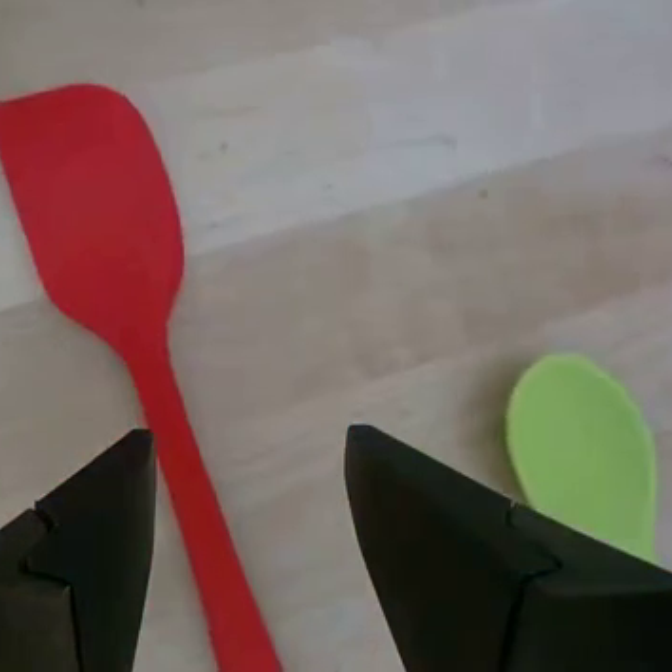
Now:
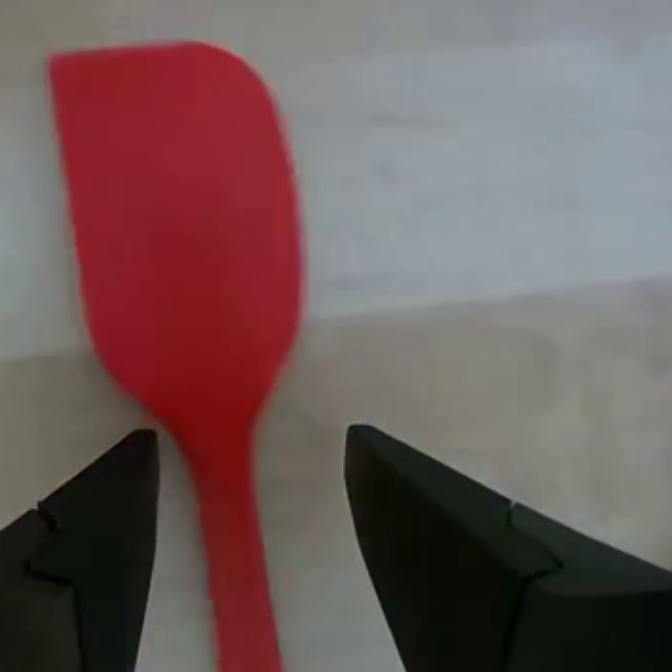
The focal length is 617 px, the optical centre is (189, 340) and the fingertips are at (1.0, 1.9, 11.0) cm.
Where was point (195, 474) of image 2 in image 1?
[130, 369]
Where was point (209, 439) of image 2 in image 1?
[135, 345]
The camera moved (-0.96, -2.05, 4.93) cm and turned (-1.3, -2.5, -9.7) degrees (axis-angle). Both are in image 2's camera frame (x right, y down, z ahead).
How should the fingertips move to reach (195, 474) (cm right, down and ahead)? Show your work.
In image 1: (130, 369)
Lens distortion: small
With the camera's turn undone = (130, 369) rotated by (1.3, 2.5, 9.7) degrees = (154, 347)
Shift in y = 347 - 474 = -127 px
Pixels from centre = 347 - 340 = 7 px
Depth = (focal length · move down - pixels from centre · move ahead) / shift = (617 · (-2.05) - 7 · 4.93) / (-127) = (-1264.85 - 34.51) / (-127) = -1299.36 / (-127) = 10.2 cm
Right of the camera = (x - centre x) · depth / focal length = (195 - 189) · 10.2 / 617 = 0.1 cm
Down from the camera = (y - centre y) · depth / focal length = (474 - 340) · 10.2 / 617 = 2.2 cm
From the fingertips = (right, down, depth) - fingertips = (0.1, 2.2, 10.2) - (1.0, 1.9, 11.0) = (-0.9, 0.3, -0.8) cm
Between the fingers? yes
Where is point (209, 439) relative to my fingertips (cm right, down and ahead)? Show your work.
In image 1: (135, 345)
Lens distortion: small
With the camera's turn undone = (135, 345) rotated by (1.3, 2.5, 9.7) degrees = (163, 324)
Shift in y = 324 - 439 = -115 px
Pixels from centre = 324 - 340 = -16 px
Depth = (focal length · move down - pixels from centre · move ahead) / shift = (617 · (-2.05) - (-16) · 4.93) / (-115) = (-1264.85 - (-78.88)) / (-115) = -1185.97 / (-115) = 10.3 cm
Right of the camera = (x - centre x) · depth / focal length = (209 - 189) · 10.3 / 617 = 0.3 cm
Down from the camera = (y - centre y) · depth / focal length = (439 - 340) · 10.3 / 617 = 1.7 cm
From the fingertips = (right, down, depth) - fingertips = (0.3, 1.7, 10.3) - (1.0, 1.9, 11.0) = (-0.7, -0.2, -0.7) cm
Between the fingers? yes
